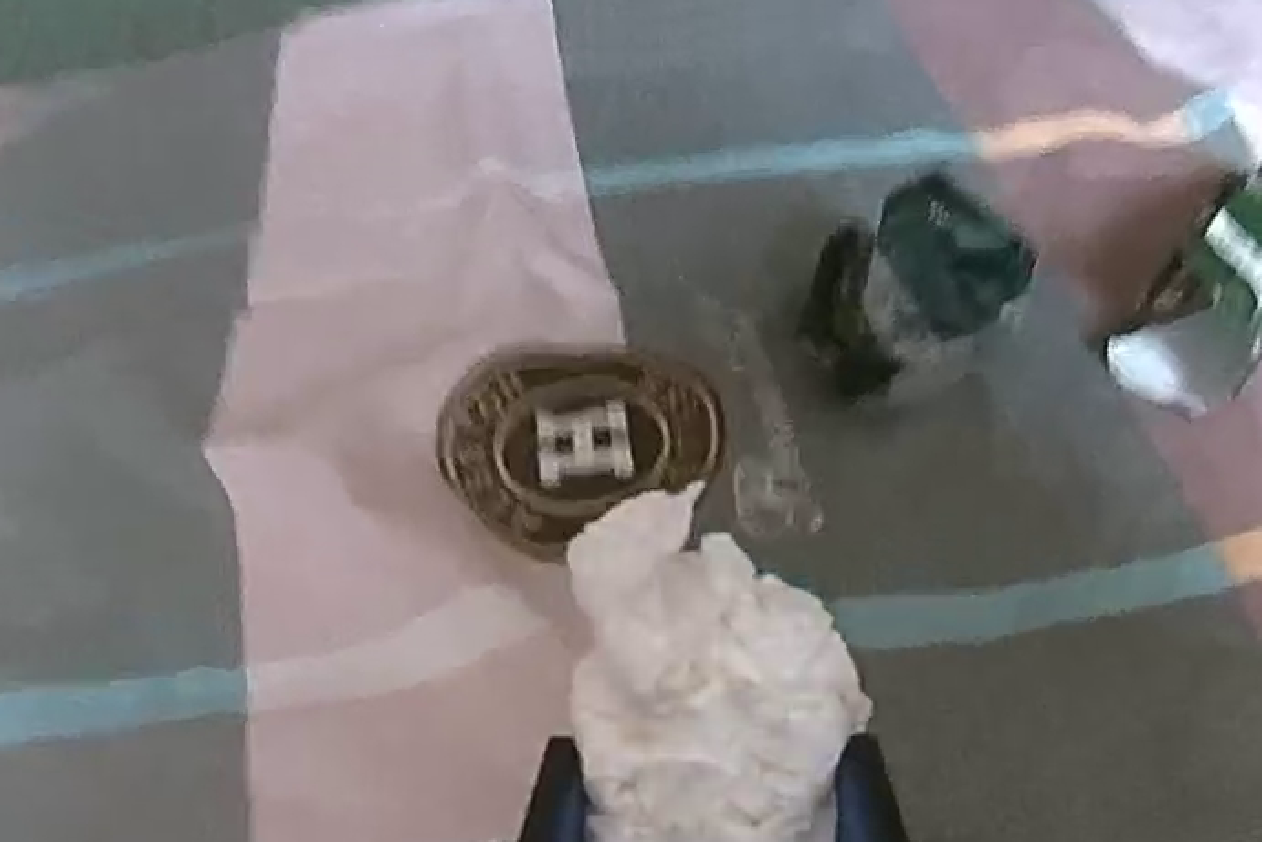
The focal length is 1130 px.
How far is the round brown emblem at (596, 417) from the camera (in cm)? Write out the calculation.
Actual size ≈ 7.9 cm
Edges: (457, 490), (691, 369)
Size in pixels = √((691 − 457)² + (490 − 369)²) = 263 px
Distance from the camera = focal length × actual size / size in pixels = 1130 × 7.9 / 263 = 33.9 cm
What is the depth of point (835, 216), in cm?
38.7
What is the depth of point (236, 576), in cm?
28.7
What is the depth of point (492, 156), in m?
0.415
